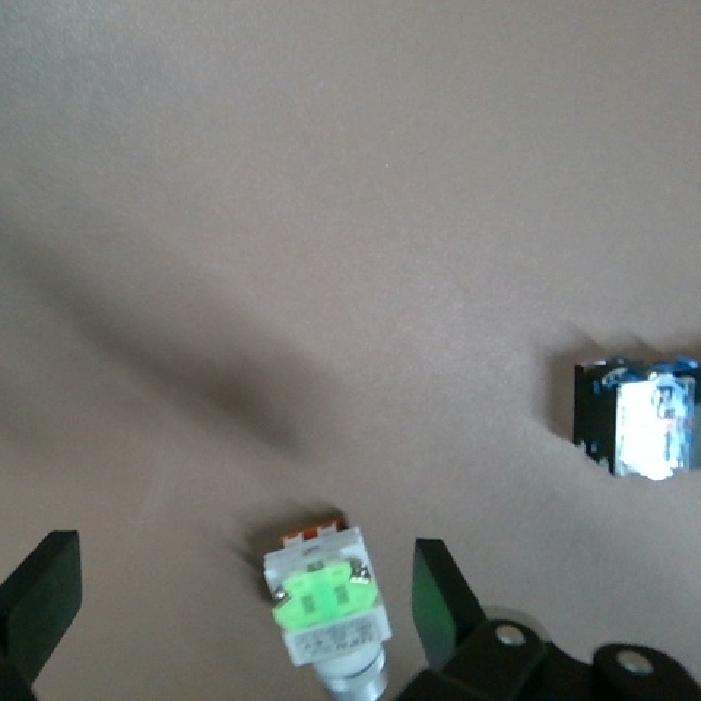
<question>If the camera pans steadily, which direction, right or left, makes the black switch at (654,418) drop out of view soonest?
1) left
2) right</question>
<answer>1) left</answer>
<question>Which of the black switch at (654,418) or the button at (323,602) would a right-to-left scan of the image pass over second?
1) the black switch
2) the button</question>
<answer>2) the button</answer>
